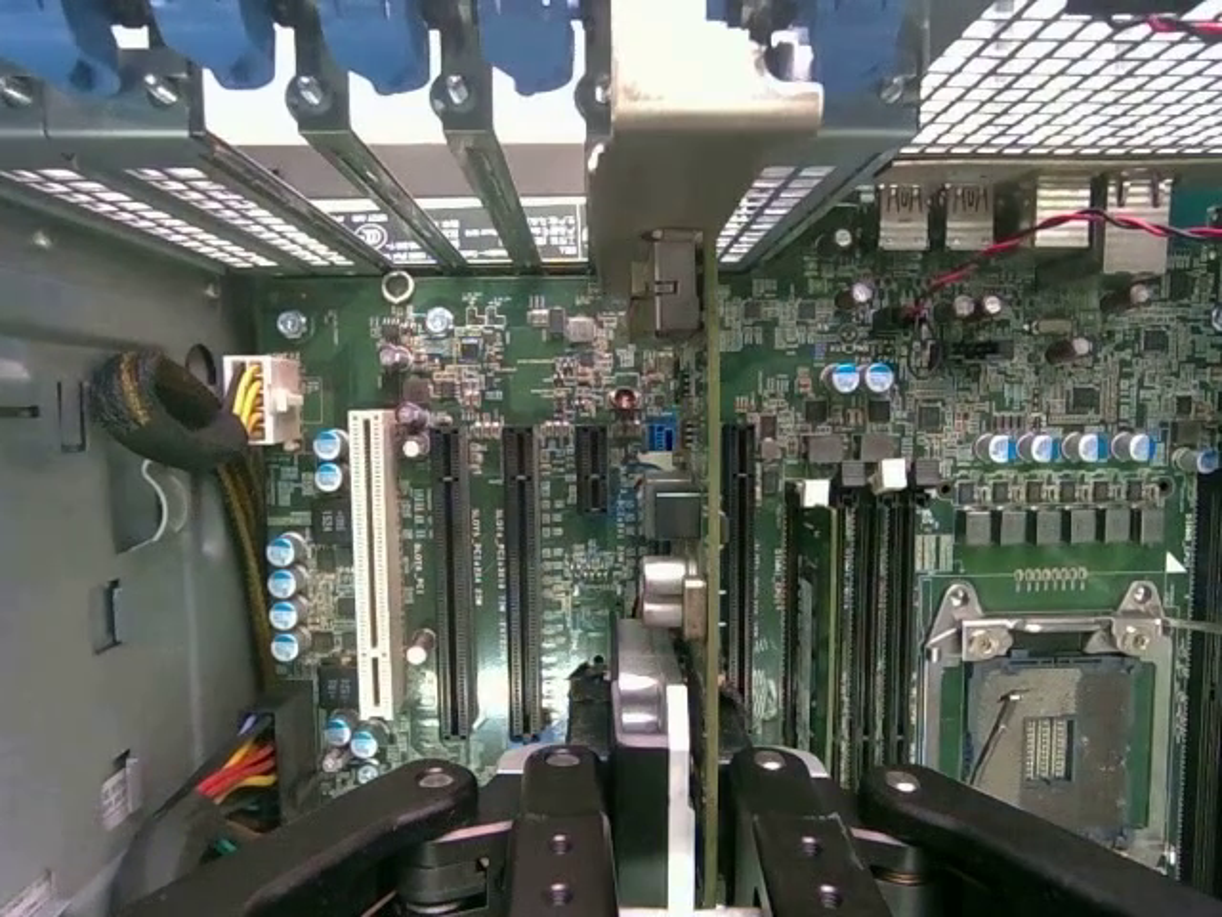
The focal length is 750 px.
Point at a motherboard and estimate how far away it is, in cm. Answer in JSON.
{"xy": [957, 488], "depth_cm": 21.9}
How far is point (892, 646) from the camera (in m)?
0.220
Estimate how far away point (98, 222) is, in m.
0.144
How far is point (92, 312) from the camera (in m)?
0.154
